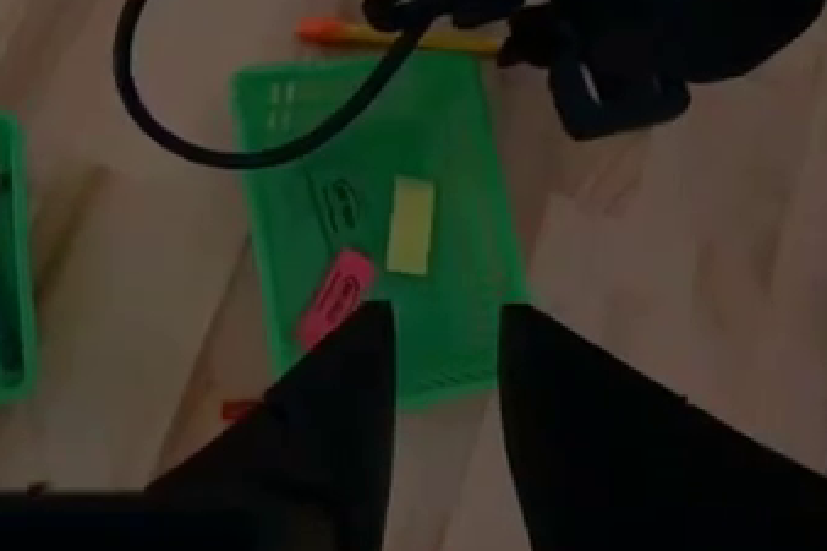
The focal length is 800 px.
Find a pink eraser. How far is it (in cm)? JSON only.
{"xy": [348, 277], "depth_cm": 37.9}
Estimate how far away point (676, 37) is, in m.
0.237
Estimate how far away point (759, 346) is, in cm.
43.6
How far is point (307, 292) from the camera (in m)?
0.380
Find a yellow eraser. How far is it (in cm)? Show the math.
Location: (414, 189)
Endpoints: (406, 272), (415, 179)
Apparent span = sqrt((415 - 406)**2 + (272 - 179)**2) = 93 px
Physical span ~ 4.7 cm
Depth = focal length * physical span / apparent span = 800 * 4.7 / 93 = 40.4 cm
